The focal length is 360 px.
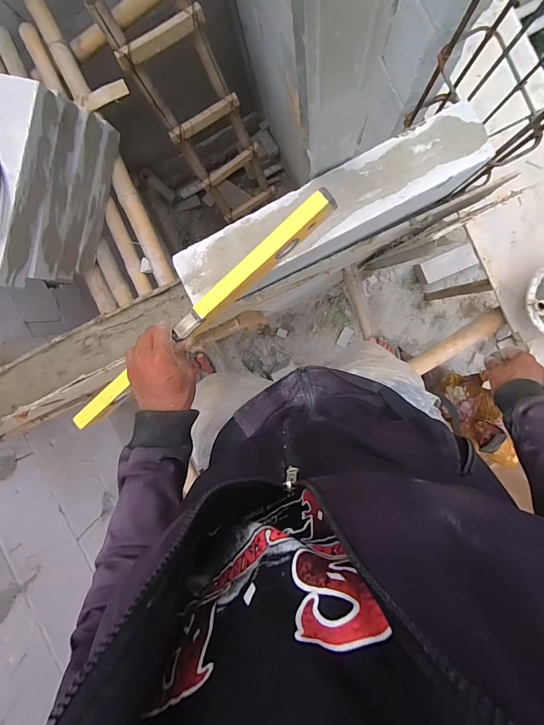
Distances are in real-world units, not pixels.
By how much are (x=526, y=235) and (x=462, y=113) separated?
0.774 metres

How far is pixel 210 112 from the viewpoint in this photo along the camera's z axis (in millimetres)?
1708

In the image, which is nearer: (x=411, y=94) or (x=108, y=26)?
(x=411, y=94)

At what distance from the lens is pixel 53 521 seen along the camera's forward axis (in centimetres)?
115.5

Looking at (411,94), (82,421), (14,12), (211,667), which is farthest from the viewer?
(14,12)

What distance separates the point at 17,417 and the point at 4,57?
1.450 metres

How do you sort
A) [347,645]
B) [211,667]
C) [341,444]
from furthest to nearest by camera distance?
[341,444], [211,667], [347,645]

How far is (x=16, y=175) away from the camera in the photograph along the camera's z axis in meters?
0.896

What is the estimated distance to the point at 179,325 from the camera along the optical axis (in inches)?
18.44

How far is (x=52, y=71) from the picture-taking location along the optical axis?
51.09 inches

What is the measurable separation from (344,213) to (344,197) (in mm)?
26

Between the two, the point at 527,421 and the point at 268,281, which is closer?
the point at 527,421

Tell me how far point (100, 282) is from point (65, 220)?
11.24 inches

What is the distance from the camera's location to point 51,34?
50.56 inches

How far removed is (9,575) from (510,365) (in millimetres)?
1227

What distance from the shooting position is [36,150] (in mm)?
921

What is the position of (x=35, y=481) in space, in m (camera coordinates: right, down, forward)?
(-0.713, 0.346, 1.151)

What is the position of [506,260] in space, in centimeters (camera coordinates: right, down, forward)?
(75.0, -33.5, 110.9)

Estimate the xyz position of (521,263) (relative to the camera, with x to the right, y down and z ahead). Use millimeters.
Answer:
(796, -326, 1107)

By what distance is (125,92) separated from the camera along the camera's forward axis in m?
1.234

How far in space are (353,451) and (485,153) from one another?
0.501 meters

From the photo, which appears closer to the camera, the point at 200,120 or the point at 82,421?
the point at 82,421

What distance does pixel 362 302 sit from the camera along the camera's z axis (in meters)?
1.299
